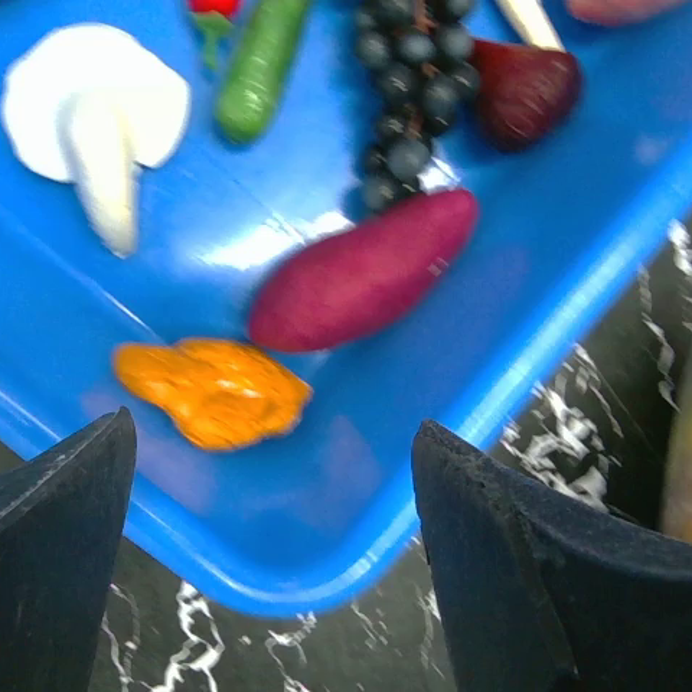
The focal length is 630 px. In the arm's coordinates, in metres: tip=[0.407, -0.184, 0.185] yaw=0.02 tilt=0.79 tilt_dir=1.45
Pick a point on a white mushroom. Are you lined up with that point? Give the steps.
White mushroom: pixel (97, 101)
Spot straight below the gripper: (238, 366)
Error right in the image ≈ -0.060 m
Error up in the image ≈ 0.116 m
Image right, in the arm's axes = (cos(yaw), sin(yaw)) = (cos(0.02), sin(0.02)) = (1.000, 0.020)
Image up, in the arm's axes = (-sin(yaw), cos(yaw)) = (-0.020, 1.000)
Move = error right · image right + error up · image up = -0.060 · (1.000, 0.020) + 0.116 · (-0.020, 1.000) = (-0.062, 0.115) m
Goal = tip + move = (0.407, -0.184) + (-0.062, 0.115) = (0.345, -0.069) m
Distance to move = √((-0.062)² + 0.115²) = 0.131 m
Lined up (within 0.02 m)? 0.131 ≥ 0.02, so no
